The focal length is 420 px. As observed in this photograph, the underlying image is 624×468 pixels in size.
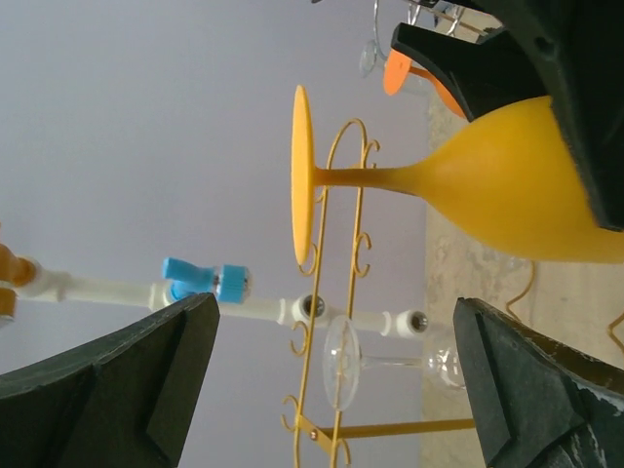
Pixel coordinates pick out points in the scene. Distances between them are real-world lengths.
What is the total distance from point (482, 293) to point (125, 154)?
24.57 inches

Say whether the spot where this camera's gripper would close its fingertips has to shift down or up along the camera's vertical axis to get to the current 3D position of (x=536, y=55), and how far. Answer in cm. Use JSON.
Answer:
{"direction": "up", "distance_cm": 8.9}

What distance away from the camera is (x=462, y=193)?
17.7cm

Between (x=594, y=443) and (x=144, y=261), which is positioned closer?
(x=594, y=443)

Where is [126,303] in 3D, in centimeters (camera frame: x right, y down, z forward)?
(-20.3, 7.7, 48.3)

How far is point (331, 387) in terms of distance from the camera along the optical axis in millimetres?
321

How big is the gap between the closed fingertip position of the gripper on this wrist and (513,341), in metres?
0.067

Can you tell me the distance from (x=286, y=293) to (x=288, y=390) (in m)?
0.163

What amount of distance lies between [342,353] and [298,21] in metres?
0.742

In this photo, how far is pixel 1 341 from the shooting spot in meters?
0.628

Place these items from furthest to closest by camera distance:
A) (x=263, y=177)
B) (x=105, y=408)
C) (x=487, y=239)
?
1. (x=263, y=177)
2. (x=487, y=239)
3. (x=105, y=408)

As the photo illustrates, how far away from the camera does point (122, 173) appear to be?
0.712 meters

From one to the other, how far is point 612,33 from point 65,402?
0.185 meters

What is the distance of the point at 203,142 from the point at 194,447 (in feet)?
1.631

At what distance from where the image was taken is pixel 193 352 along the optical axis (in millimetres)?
131

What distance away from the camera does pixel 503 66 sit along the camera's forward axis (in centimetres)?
22.0

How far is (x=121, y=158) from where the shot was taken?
0.715 meters

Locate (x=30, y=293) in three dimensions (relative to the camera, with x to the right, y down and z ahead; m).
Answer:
(-0.275, 0.059, 0.440)

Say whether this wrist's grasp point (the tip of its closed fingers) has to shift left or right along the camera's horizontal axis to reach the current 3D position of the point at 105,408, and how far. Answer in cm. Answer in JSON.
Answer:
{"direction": "left", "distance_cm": 4.9}

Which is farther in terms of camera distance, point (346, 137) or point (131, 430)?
point (346, 137)

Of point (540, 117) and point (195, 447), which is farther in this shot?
point (195, 447)

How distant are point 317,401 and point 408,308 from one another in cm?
24.1

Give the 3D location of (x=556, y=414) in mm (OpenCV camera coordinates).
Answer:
(44, 33, 71)

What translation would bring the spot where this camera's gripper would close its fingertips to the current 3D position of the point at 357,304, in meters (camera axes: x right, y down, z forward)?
(0.078, 0.106, 0.630)

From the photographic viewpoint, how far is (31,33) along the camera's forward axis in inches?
27.91

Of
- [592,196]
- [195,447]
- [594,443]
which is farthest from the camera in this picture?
[195,447]

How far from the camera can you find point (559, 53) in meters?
0.133
